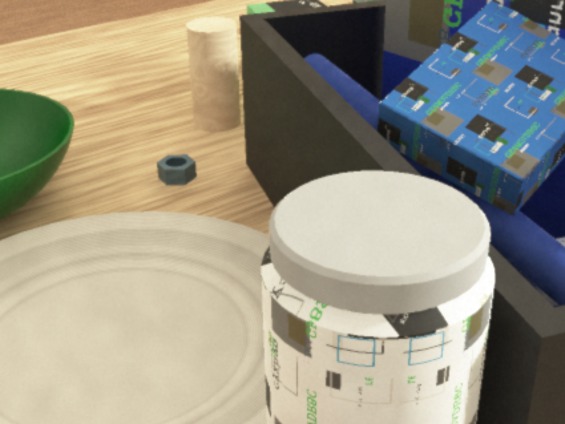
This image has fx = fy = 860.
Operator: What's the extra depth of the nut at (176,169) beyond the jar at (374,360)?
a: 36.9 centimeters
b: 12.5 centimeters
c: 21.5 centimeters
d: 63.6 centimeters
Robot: a
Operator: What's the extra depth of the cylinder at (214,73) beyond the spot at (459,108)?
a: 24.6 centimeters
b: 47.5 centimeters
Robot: a
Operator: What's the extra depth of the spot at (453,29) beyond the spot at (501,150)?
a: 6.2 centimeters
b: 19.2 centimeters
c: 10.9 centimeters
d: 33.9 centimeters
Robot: c
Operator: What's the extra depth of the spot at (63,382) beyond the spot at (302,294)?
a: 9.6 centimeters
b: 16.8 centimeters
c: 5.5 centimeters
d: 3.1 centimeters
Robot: b
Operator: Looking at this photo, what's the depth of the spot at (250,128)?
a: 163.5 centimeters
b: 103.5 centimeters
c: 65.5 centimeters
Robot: c
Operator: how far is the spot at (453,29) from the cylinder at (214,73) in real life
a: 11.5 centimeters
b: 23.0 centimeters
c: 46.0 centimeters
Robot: b
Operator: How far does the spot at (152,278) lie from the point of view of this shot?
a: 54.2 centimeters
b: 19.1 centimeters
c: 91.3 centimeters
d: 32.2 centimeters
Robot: a
